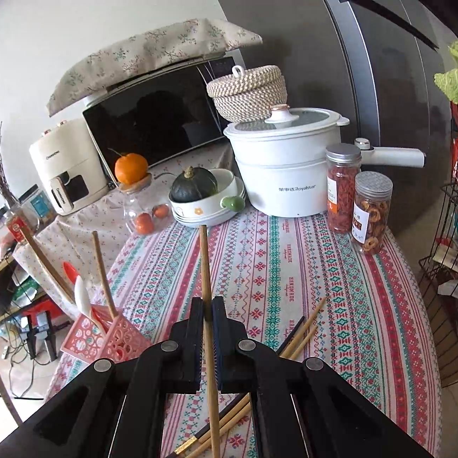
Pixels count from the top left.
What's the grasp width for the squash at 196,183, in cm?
9.5 centimetres
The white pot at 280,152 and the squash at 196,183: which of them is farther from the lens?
the squash
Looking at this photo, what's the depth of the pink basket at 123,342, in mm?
219 millimetres
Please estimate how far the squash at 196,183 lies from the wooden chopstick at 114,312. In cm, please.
29.9 centimetres
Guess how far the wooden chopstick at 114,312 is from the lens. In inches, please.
8.3 inches
